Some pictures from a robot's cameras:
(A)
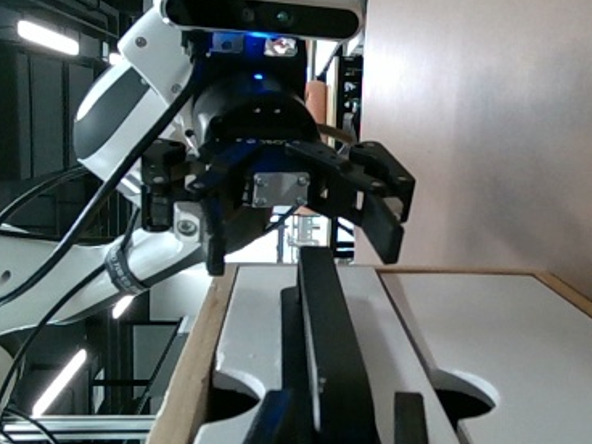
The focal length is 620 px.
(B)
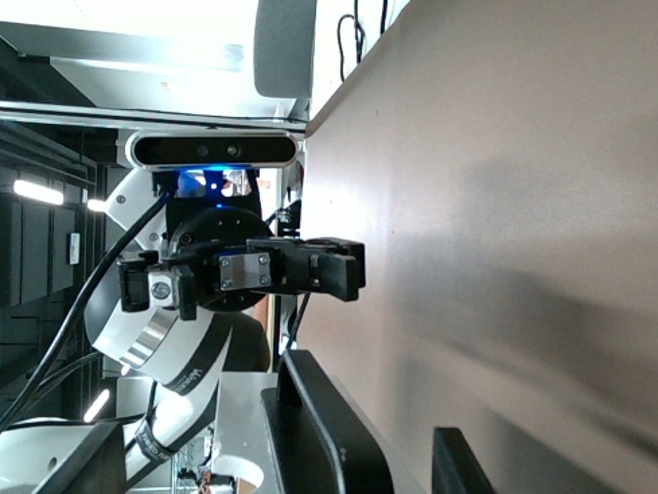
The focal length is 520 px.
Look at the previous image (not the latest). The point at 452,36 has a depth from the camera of 63.1 centimeters.
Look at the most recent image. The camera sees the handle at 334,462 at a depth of 15.1 centimeters.
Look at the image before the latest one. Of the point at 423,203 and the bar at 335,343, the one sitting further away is the point at 423,203.
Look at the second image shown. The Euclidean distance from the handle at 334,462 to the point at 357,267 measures 15.4 centimeters.
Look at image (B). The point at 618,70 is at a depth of 25.9 centimeters.
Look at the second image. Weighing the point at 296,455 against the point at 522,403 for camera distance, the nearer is the point at 296,455.
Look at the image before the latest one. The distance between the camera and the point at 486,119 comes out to 51.6 centimeters.
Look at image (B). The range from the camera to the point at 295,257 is 32.0 centimeters.
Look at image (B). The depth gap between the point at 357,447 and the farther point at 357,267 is 14.1 centimeters.
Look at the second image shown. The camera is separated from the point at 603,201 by 26.6 centimeters.
